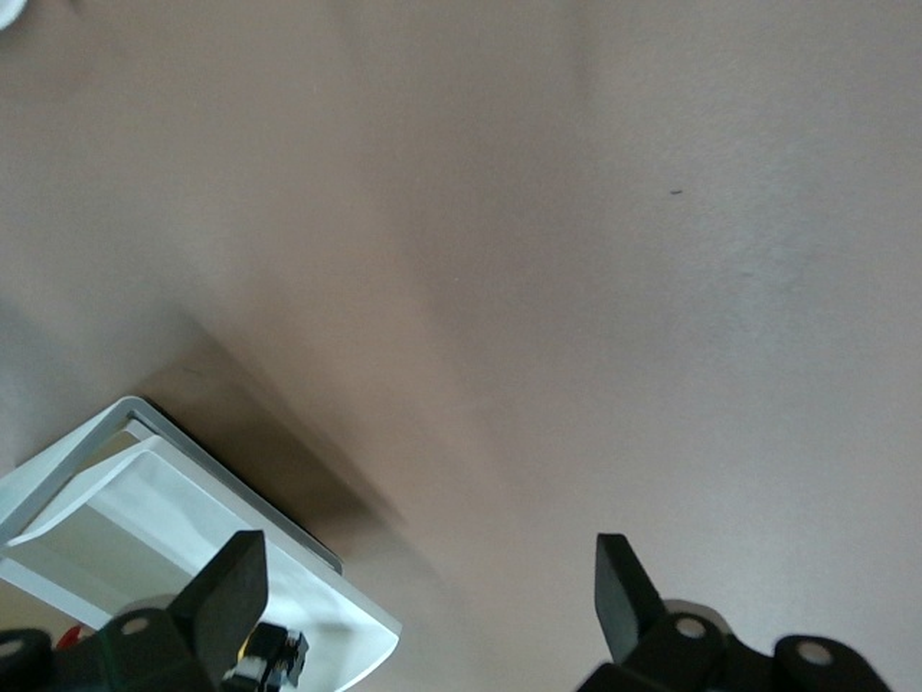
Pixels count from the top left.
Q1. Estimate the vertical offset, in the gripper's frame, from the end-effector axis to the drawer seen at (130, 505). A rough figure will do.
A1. Move the gripper 10 centimetres down.

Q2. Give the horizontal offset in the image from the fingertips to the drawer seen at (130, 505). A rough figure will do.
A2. 28 centimetres to the left, approximately.

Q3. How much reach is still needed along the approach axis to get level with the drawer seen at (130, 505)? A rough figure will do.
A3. 31 centimetres or so.

